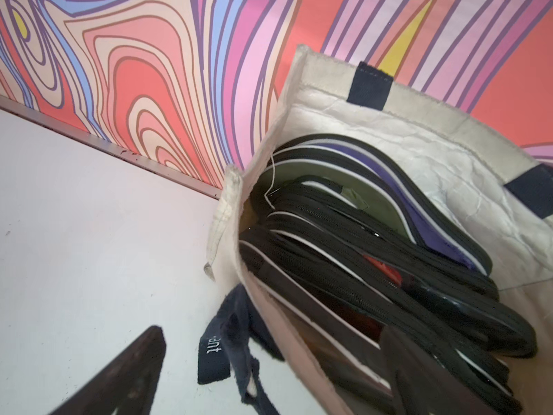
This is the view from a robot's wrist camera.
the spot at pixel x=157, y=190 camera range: 38.1 cm
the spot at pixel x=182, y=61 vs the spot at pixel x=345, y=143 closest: the spot at pixel x=345, y=143
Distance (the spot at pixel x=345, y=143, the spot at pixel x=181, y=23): 23.1 cm
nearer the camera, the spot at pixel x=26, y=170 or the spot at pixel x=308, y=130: the spot at pixel x=308, y=130
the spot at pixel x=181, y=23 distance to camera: 26.9 cm
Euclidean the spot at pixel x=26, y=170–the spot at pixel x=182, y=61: 28.0 cm
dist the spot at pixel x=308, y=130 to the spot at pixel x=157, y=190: 26.5 cm
